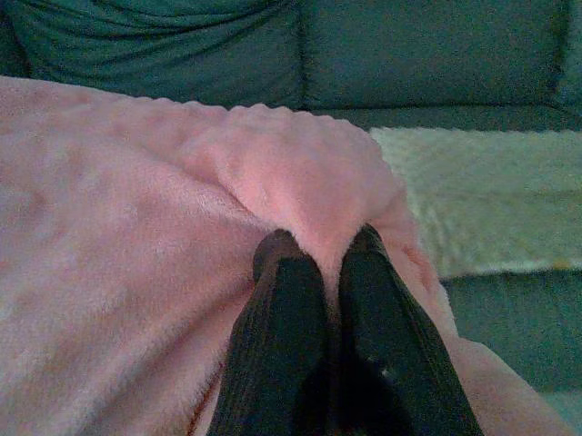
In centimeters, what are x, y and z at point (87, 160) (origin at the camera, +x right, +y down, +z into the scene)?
(-7.1, -1.9, 12.7)

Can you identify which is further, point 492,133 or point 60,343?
point 492,133

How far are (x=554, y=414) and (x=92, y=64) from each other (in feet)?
2.41

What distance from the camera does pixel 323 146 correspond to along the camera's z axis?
0.12 metres

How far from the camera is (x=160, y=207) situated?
0.11 meters

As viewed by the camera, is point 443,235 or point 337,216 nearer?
point 337,216

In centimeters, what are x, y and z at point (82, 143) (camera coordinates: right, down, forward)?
(-7.7, -2.6, 13.4)

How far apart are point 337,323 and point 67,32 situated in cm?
72.5

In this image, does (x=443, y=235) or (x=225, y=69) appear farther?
(x=225, y=69)

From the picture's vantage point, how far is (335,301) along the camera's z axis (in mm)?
71

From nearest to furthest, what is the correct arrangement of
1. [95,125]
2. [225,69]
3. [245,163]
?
1. [245,163]
2. [95,125]
3. [225,69]

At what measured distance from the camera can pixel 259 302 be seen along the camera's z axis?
0.07 meters

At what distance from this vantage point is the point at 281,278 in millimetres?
68

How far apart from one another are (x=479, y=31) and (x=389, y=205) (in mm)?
709

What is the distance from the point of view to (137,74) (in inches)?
24.81

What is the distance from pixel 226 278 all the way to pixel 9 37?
76.8 cm

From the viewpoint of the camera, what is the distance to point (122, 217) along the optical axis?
10.5 cm

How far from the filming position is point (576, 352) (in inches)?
15.70

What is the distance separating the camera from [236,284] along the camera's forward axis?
9.1cm

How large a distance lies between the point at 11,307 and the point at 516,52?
0.84 meters

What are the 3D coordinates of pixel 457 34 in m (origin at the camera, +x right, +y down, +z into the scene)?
(0.301, -0.327, 0.660)

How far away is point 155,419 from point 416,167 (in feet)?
1.42

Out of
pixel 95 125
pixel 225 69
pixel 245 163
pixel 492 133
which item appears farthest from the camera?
pixel 225 69
